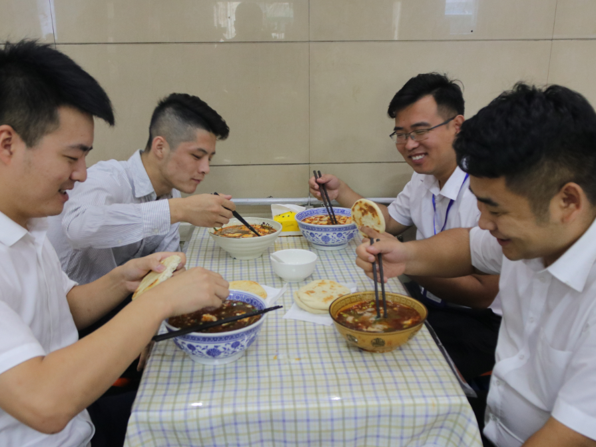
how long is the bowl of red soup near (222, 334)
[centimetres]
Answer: 16.7 cm
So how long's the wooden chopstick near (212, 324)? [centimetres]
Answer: 22.9 cm
